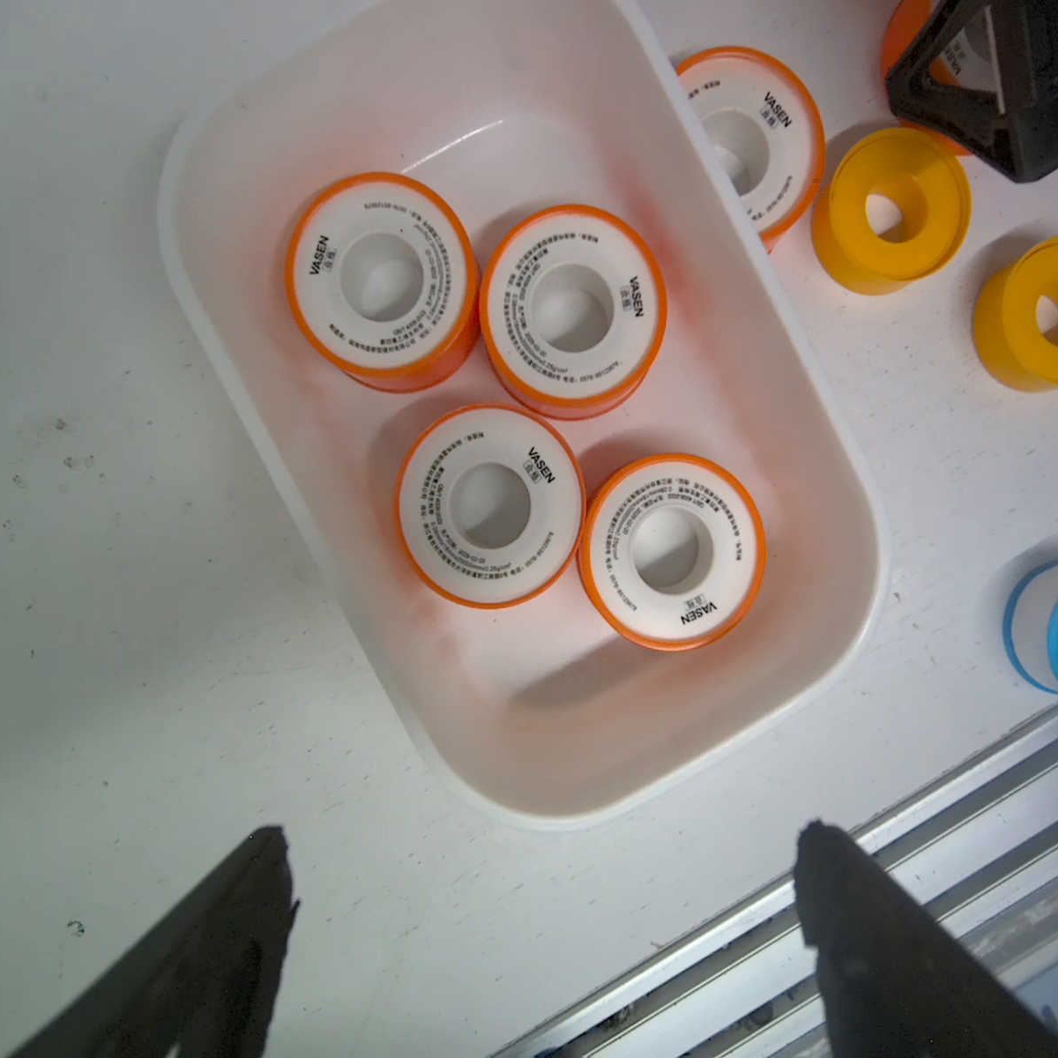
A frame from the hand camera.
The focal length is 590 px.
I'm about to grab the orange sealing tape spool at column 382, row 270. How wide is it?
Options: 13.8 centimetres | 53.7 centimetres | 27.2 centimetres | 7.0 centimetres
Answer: 7.0 centimetres
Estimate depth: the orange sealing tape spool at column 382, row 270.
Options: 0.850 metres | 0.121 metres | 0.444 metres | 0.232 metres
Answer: 0.232 metres
